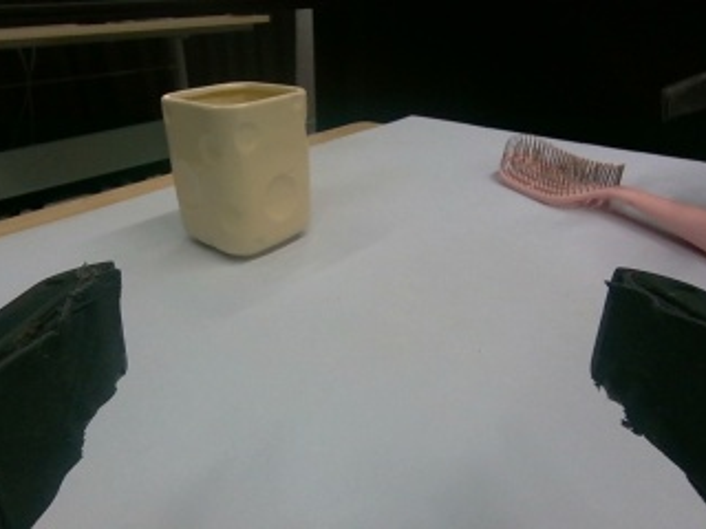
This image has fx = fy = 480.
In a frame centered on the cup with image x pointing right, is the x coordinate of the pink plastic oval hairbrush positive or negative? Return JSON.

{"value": "positive"}

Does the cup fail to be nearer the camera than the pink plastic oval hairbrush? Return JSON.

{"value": "no"}

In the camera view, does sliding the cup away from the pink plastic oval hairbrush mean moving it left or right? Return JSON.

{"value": "left"}

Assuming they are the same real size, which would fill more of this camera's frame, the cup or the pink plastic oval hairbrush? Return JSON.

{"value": "the cup"}

